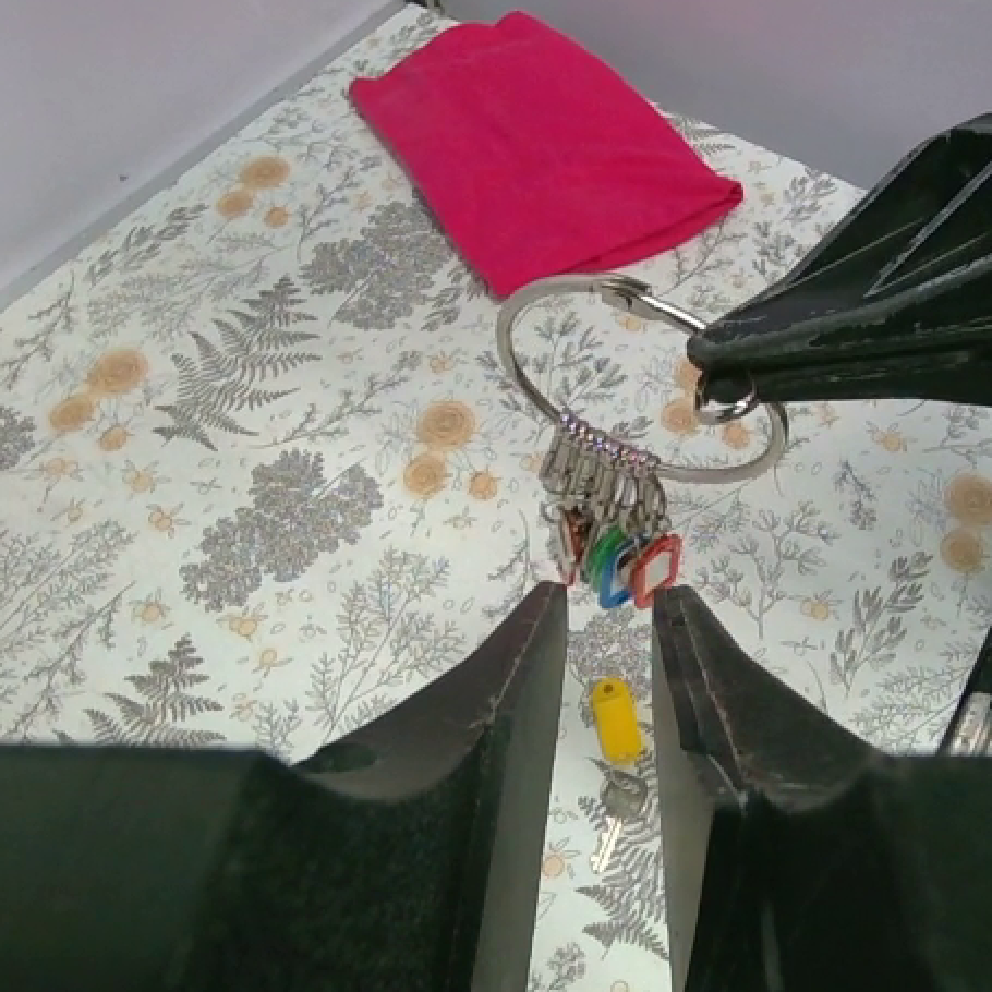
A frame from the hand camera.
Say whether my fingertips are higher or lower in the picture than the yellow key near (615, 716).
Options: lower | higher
higher
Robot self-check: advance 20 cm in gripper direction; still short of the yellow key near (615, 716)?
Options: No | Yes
No
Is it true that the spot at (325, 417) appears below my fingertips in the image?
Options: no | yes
no
